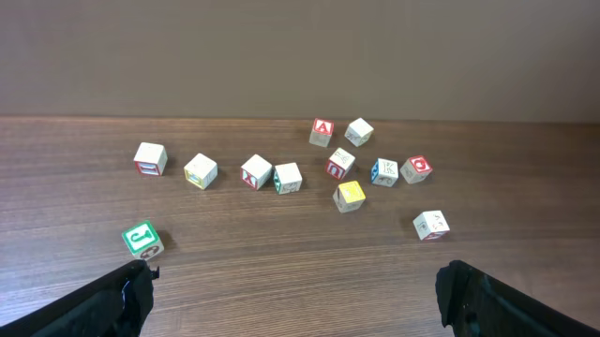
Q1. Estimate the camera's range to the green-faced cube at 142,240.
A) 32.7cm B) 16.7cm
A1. A) 32.7cm

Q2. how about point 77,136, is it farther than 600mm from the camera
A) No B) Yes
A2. A) No

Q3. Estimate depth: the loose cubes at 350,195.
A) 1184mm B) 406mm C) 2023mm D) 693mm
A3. B) 406mm

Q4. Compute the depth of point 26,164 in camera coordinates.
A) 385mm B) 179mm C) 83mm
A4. A) 385mm

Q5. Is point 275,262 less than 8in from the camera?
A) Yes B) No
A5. B) No

